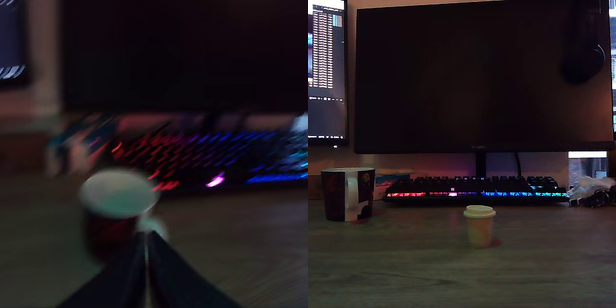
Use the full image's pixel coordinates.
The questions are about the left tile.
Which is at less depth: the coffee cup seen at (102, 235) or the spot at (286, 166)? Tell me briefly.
The coffee cup seen at (102, 235), by the look of it.
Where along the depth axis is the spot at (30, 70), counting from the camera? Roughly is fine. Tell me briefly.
Depth: 0.49 meters.
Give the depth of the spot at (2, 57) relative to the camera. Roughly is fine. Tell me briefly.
Depth: 0.45 meters.
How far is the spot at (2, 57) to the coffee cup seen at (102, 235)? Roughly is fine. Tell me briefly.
My estimate is 0.27 meters.
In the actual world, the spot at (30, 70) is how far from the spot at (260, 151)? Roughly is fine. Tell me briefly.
I get 0.37 meters.
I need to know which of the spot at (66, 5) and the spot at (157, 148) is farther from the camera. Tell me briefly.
The spot at (157, 148), I'd say.
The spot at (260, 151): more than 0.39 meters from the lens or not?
yes
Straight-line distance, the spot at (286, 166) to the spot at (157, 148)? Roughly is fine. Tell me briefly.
About 0.20 meters, straight-line.
